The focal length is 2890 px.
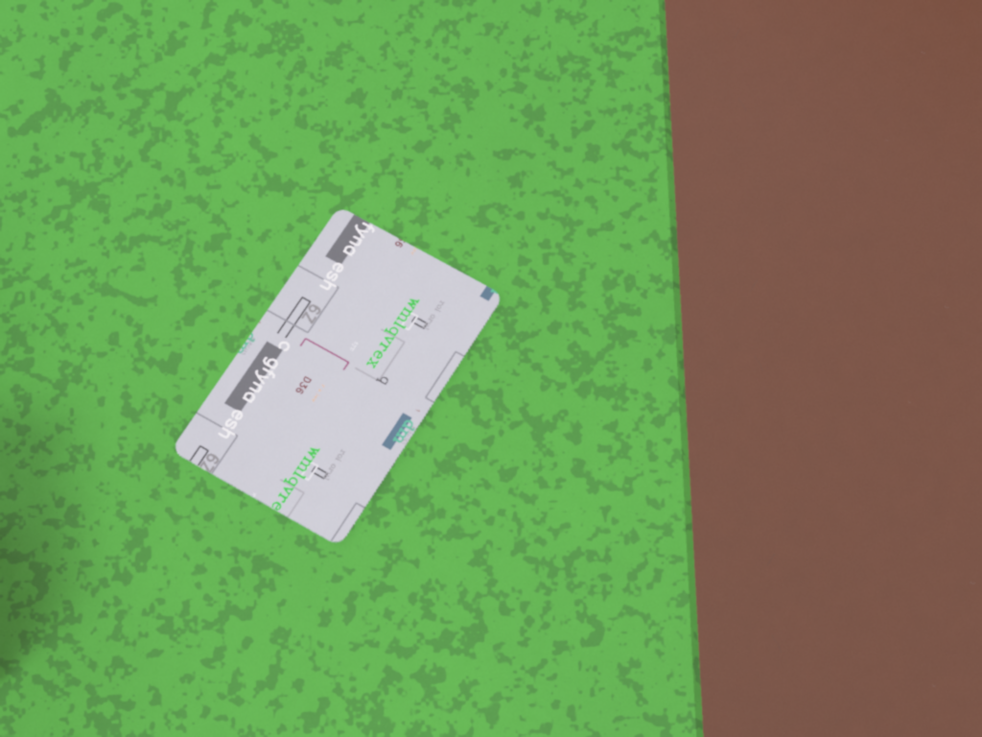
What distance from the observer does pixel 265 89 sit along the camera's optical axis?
83.2 centimetres

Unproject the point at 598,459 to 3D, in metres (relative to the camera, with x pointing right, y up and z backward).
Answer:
(0.029, -0.025, -0.786)

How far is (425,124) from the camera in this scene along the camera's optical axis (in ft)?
2.714

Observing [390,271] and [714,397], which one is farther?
[714,397]

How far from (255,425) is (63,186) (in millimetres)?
93

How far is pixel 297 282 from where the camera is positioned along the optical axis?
807mm

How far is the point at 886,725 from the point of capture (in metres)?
1.600

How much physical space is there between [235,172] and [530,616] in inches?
6.16

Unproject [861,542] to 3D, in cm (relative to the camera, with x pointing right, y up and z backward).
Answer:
(21.0, -9.9, -164.2)

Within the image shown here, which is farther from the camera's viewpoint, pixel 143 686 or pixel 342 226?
pixel 342 226

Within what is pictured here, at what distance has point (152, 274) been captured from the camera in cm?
80.9

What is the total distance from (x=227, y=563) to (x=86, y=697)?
5.1 centimetres

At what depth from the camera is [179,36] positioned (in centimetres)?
83.9

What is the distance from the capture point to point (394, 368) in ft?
2.611

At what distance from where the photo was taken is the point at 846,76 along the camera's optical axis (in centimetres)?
176.2

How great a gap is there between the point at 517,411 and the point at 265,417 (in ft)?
0.226

